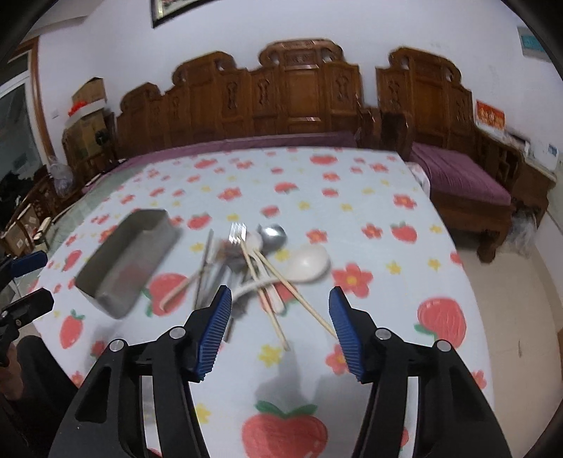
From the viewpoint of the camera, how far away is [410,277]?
0.849 feet

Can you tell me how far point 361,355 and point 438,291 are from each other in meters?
0.25

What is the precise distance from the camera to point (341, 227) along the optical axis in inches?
13.93

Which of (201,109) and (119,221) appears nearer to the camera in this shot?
(119,221)

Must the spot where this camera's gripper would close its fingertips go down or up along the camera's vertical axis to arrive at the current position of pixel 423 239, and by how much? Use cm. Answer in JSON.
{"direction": "up", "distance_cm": 3.4}

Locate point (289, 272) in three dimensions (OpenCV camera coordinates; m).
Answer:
(0.012, 0.047, 0.288)

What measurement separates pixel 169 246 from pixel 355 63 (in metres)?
1.38

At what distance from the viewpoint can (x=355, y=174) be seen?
19.65 inches

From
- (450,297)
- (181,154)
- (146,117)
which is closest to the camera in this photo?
(450,297)

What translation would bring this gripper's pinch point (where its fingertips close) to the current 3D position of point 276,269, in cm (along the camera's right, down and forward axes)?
(-0.6, 0.8, 17.1)

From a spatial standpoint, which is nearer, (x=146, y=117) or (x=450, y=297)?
(x=450, y=297)

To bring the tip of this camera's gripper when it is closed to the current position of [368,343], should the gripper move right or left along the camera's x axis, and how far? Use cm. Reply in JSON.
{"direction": "right", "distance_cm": 3.3}

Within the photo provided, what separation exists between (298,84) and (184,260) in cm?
124.0

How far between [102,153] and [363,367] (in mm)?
2257

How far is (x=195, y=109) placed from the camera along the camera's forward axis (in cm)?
127.0

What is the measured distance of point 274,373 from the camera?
0.19 meters

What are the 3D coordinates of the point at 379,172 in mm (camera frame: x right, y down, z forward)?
(256, -168, 502)

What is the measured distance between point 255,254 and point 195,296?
103 mm

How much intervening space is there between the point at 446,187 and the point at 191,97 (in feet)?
5.34

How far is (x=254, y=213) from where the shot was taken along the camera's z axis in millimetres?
409

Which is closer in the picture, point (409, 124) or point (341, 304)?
point (341, 304)

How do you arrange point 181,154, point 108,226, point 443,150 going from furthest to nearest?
point 181,154, point 443,150, point 108,226

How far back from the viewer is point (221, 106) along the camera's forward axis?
1228 millimetres

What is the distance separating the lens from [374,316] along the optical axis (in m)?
0.23

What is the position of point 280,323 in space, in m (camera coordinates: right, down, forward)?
(0.001, 0.099, 0.237)

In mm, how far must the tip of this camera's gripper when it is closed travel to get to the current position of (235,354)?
132

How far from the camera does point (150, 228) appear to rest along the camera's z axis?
15.71 inches
